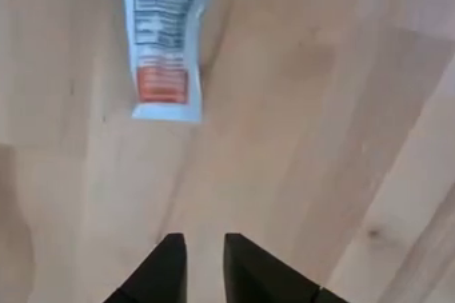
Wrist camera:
Operator: Guess how far the flat white paper packet at pixel x=160, y=27 is from the lens.
Robot: 156 millimeters.
Operator: Figure out whether the flat white paper packet at pixel x=160, y=27 lies left or right of the hand.
Robot: Left.
